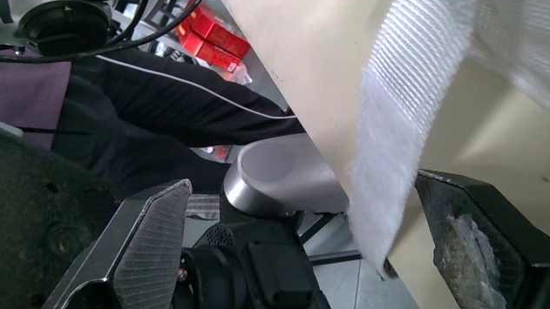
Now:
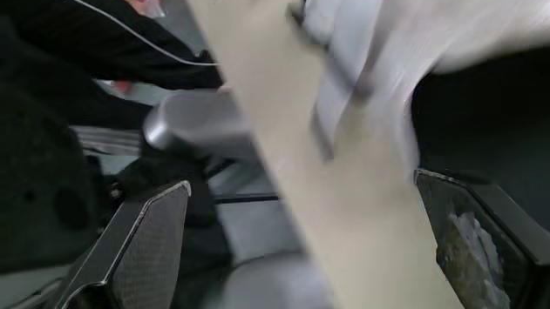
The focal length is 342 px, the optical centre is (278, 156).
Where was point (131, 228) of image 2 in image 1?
on the gripper
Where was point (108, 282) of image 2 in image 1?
on the gripper
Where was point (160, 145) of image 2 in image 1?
[244, 204]
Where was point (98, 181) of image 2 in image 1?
hidden
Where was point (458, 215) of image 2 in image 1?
on the gripper
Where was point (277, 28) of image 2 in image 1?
[350, 12]
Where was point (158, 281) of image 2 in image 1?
on the gripper
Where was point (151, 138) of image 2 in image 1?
[231, 197]
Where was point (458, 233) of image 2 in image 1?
on the gripper
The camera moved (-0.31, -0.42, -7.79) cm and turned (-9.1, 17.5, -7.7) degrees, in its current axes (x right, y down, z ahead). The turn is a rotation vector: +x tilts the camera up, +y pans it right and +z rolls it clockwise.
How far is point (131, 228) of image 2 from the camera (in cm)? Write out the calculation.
Same point in image 1: it moves with the camera, so can't triangulate
Estimated depth ≈ 7.0 cm
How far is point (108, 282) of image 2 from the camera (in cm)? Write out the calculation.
Same point in image 1: it moves with the camera, so can't triangulate
Estimated depth ≈ 5.9 cm
